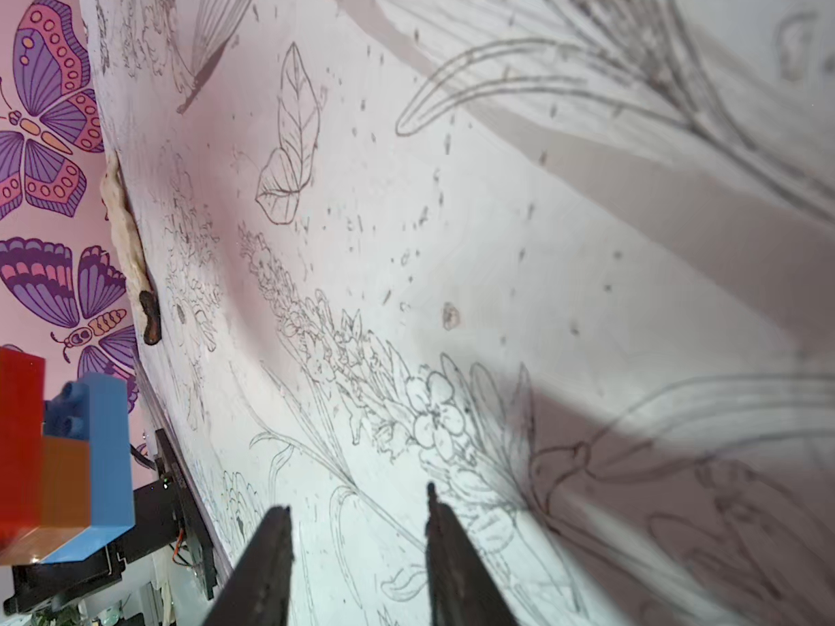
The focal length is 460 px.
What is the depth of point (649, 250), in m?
0.067
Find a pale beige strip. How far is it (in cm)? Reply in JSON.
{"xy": [126, 231], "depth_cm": 47.8}
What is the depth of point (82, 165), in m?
0.647
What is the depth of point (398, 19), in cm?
10.3
